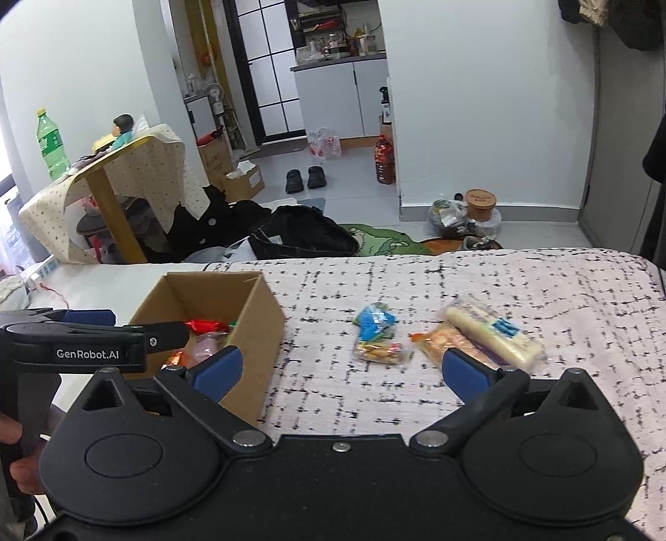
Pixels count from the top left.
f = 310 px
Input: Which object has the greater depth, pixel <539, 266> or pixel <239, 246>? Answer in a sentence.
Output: When pixel <539, 266> and pixel <239, 246> are compared by camera distance, the farther is pixel <239, 246>.
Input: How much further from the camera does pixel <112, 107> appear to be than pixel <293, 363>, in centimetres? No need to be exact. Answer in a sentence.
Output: Along the optical axis, pixel <112, 107> is offset behind pixel <293, 363> by 81 cm.
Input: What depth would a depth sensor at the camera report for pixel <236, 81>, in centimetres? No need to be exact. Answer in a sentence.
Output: Measured from the camera, pixel <236, 81> is 258 cm away.
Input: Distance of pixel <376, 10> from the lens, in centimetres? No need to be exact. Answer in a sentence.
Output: In camera coordinates, pixel <376, 10> has a depth of 198 cm.
